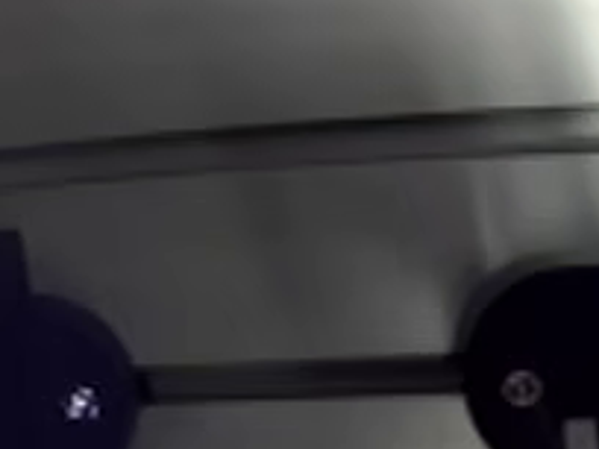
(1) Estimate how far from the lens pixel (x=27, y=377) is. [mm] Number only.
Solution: 237
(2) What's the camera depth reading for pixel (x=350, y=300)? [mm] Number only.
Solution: 232
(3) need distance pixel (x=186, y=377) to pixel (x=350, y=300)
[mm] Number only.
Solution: 44
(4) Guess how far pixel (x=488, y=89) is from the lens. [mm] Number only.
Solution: 218
